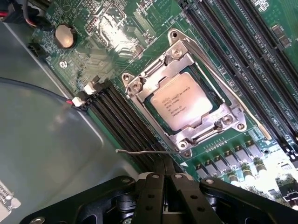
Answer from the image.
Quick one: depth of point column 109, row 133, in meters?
0.20 meters
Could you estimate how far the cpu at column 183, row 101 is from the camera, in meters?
0.16 meters
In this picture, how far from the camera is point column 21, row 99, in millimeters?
153 millimeters
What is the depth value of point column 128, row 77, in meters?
0.17 meters
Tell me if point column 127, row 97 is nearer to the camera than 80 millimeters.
no
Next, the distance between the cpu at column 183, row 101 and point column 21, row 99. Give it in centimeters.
14 centimeters
